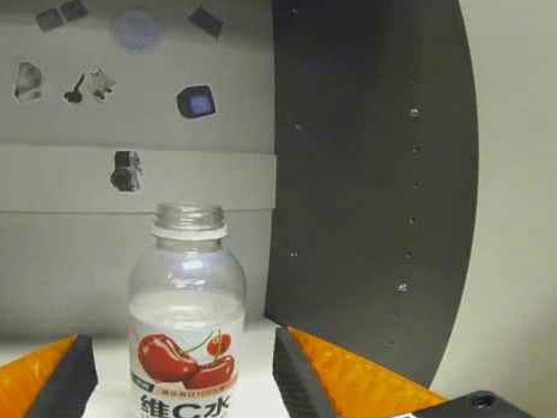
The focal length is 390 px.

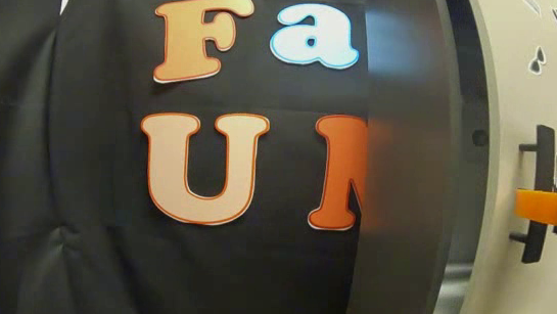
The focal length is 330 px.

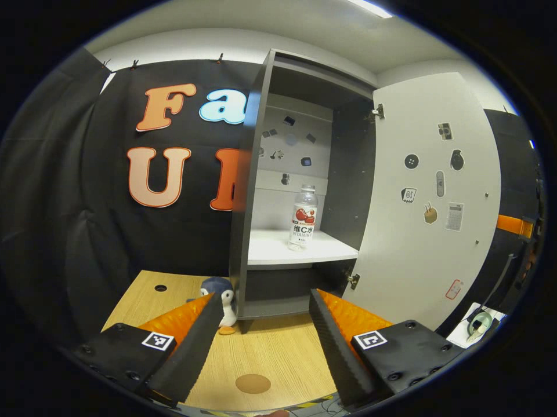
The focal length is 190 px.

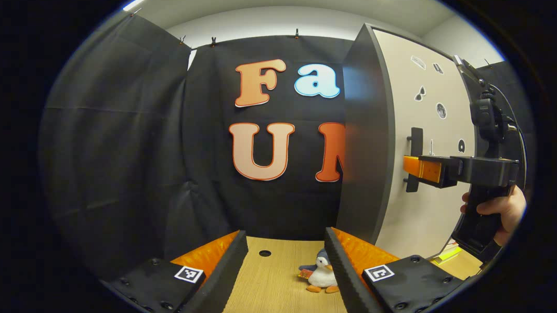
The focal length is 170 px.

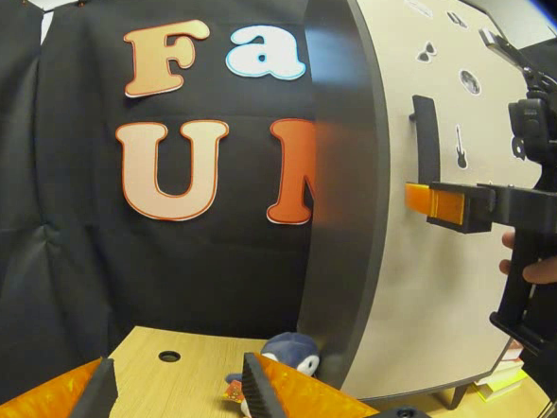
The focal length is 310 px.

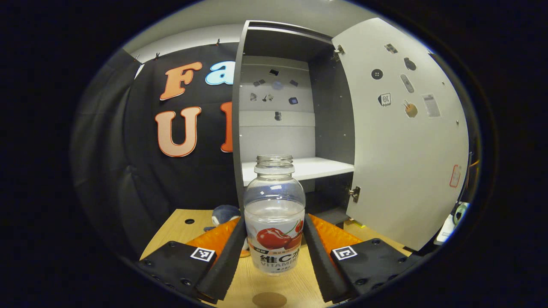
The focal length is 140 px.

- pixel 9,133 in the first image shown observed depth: 0.299 meters.
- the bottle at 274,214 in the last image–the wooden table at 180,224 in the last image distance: 0.688 meters.
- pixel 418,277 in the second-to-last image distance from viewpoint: 0.366 meters.
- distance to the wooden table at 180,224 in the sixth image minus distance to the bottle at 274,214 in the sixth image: 0.379 meters.
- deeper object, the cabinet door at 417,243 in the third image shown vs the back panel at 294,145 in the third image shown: The back panel.
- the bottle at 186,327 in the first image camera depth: 0.175 meters.
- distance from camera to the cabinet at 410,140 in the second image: 0.446 meters.
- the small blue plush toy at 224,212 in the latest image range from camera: 0.345 meters.
